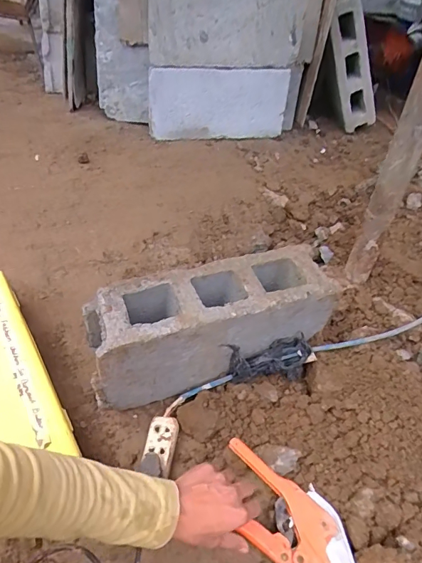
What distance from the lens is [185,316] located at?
60.4cm

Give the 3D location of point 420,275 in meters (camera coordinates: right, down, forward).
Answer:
(0.402, -0.011, 0.835)

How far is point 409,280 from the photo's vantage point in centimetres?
82.8

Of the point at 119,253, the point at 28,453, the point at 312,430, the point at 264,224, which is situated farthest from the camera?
the point at 264,224

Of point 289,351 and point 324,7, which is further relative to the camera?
point 324,7

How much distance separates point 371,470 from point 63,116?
4.331 ft

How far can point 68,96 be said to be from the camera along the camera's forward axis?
4.627 ft

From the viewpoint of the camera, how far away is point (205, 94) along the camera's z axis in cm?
120.9

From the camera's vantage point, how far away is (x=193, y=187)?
1.119m

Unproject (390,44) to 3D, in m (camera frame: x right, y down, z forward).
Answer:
(0.593, -0.785, 1.446)

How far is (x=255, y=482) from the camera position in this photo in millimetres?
617

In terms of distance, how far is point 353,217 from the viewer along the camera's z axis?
104.6 cm

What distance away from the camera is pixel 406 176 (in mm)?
692

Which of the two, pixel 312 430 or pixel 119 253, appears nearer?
pixel 312 430

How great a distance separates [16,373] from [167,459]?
25.9cm

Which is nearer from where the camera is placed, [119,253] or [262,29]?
[119,253]

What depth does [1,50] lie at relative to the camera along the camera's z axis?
1693mm

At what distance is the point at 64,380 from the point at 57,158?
668mm

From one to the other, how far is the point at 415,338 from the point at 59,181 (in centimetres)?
88.9

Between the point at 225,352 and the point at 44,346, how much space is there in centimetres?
34.3

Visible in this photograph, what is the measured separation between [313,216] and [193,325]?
1.991 feet

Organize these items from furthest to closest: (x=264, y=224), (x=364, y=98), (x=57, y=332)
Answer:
(x=364, y=98) → (x=264, y=224) → (x=57, y=332)

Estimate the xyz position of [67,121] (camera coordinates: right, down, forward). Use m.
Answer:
(-0.449, -0.499, 1.326)
